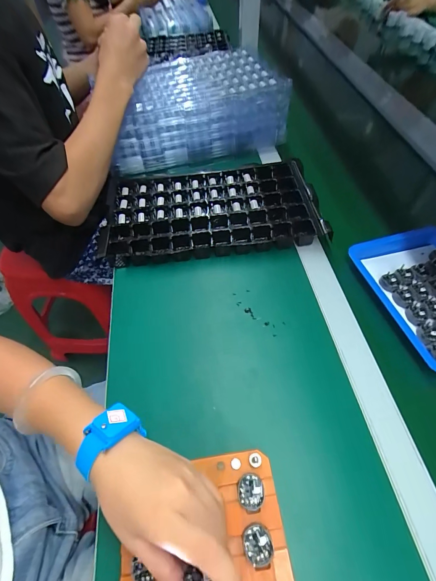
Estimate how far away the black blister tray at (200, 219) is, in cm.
53.1
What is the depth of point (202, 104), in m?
0.60
